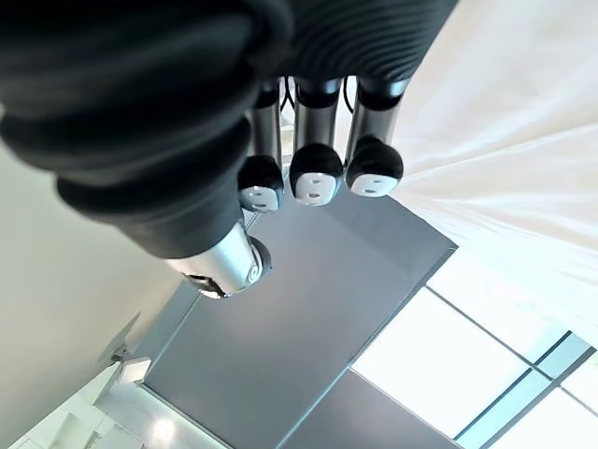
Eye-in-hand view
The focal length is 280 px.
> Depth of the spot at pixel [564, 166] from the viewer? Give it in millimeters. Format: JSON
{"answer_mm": 231}
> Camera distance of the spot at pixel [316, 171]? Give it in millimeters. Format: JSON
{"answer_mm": 116}
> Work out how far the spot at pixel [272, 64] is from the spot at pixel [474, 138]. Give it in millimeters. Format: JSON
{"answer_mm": 310}
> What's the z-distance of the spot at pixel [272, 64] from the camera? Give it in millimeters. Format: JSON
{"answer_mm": 61}
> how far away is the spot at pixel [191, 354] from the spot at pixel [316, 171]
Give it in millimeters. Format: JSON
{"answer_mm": 2171}
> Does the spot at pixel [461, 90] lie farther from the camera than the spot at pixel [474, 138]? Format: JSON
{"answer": false}
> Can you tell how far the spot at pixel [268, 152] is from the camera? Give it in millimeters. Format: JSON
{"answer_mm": 123}
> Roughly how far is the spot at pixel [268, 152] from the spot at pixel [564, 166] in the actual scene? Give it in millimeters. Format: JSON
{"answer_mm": 261}
